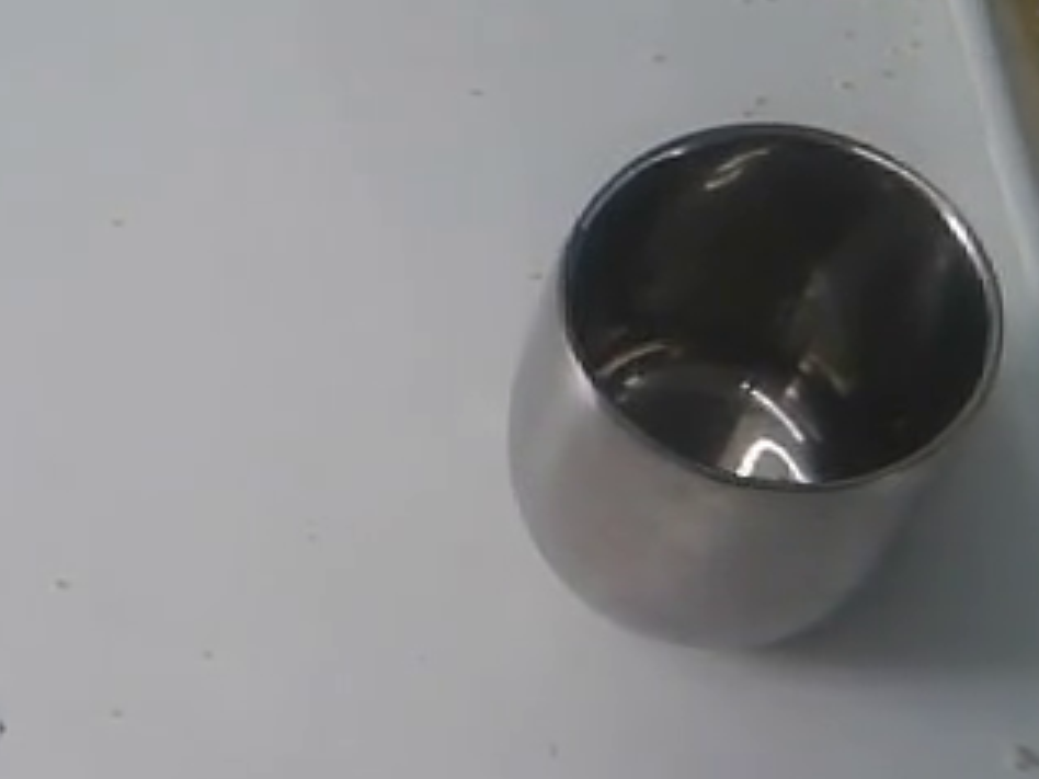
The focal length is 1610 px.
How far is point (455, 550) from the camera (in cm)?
31.8
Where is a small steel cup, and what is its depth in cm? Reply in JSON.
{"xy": [764, 350], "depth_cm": 30.6}
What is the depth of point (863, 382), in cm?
28.8
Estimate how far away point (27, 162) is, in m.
0.36
